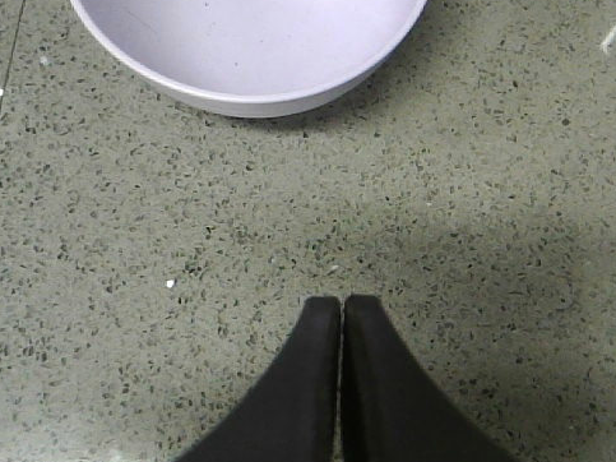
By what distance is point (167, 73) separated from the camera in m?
0.238

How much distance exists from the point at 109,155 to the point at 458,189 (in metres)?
0.143

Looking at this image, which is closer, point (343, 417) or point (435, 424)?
point (435, 424)

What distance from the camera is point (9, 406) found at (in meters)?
0.236

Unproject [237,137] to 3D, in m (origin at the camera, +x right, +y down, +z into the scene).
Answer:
(-0.029, -0.039, 0.262)

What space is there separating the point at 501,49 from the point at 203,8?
132 millimetres

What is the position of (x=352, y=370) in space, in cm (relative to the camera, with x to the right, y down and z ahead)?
(0.7, 2.1, 9.6)

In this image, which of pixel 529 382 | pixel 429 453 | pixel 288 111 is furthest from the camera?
pixel 529 382

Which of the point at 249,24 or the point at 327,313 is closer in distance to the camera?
the point at 327,313

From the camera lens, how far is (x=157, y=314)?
0.803 feet

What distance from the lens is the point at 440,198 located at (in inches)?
10.19

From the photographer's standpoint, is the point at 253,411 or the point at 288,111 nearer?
the point at 253,411

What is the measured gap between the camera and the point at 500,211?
258mm

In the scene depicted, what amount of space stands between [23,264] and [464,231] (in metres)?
0.171

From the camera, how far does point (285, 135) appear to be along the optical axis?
0.863 ft

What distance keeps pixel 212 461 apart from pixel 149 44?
203 mm

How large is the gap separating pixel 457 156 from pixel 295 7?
0.094 metres

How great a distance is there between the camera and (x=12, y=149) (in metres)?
0.260

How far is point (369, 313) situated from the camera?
0.357 feet

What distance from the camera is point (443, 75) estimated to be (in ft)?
0.895

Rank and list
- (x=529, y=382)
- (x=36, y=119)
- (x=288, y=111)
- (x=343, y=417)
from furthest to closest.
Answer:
(x=36, y=119) → (x=529, y=382) → (x=288, y=111) → (x=343, y=417)

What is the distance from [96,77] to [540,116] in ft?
0.624

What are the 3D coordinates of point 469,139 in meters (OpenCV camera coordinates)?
(0.069, -0.039, 0.266)
